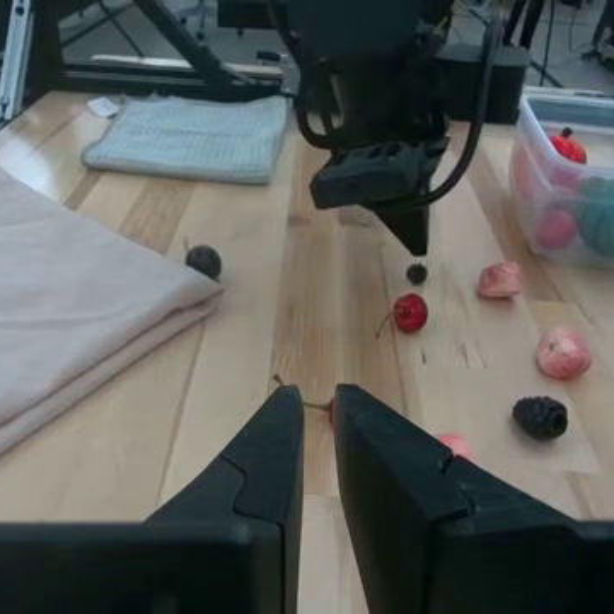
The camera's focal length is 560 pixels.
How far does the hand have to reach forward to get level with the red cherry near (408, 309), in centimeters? About 23.4 centimeters, forward only.
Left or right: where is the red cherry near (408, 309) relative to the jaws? The red cherry near (408, 309)? right.
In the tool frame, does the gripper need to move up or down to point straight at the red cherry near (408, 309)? To aim directly at the red cherry near (408, 309), the end effector must shift, in its own frame, down.
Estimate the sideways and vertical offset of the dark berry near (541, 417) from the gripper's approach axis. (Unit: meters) The sideways and vertical offset from the gripper's axis to the dark berry near (541, 417) is 0.132 meters to the right and 0.096 meters down.
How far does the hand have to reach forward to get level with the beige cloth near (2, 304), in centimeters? The beige cloth near (2, 304) is 23.2 centimeters ahead.
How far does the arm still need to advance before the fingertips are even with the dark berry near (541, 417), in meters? I'd say 0.151 meters.
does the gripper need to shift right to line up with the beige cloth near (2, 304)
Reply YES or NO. NO
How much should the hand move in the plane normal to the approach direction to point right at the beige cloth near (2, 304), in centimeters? It's 17.8 centimeters to the left and 6.3 centimeters down.
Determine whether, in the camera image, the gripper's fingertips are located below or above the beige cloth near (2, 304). In the camera image, the gripper's fingertips are below the beige cloth near (2, 304).
